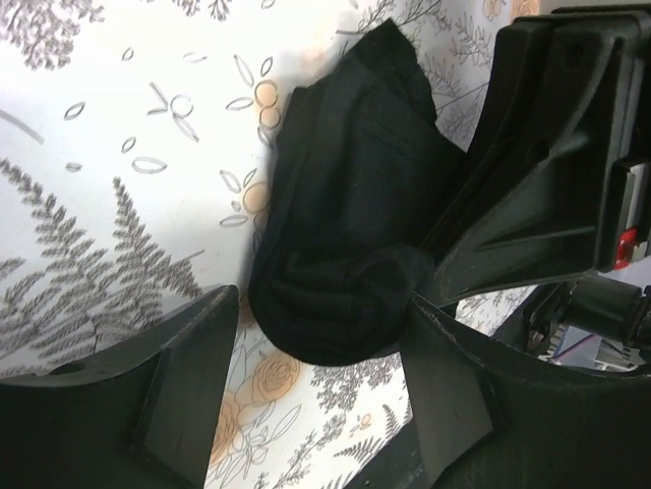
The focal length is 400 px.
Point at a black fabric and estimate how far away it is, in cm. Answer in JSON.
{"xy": [364, 165], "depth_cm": 16.0}
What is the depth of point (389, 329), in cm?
13.7
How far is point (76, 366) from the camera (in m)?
0.077
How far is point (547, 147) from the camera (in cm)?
14.3
